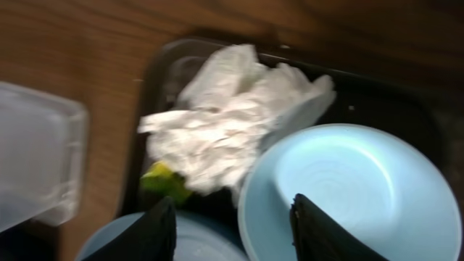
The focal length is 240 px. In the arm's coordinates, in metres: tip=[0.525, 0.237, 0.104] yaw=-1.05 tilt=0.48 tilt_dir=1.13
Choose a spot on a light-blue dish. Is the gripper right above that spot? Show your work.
Light-blue dish: pixel (366, 177)
Spot straight below the gripper: (258, 177)
Error right in the picture ≈ 0.074 m
Error up in the picture ≈ -0.003 m
Picture right, in the arm's axes = (cos(yaw), sin(yaw)) = (cos(-1.05), sin(-1.05)) = (0.498, -0.867)
Picture up, in the arm's axes = (-sin(yaw), cos(yaw)) = (0.867, 0.498)
Move = error right * picture right + error up * picture up = 0.074 * (0.498, -0.867) + (-0.003) * (0.867, 0.498) = (0.034, -0.066) m
Goal = tip + move = (0.525, 0.237) + (0.034, -0.066) = (0.559, 0.171) m
Distance to move = sqrt(0.034^2 + (-0.066)^2) = 0.074 m
Lined up (within 0.02 m)? 0.074 >= 0.02, so no
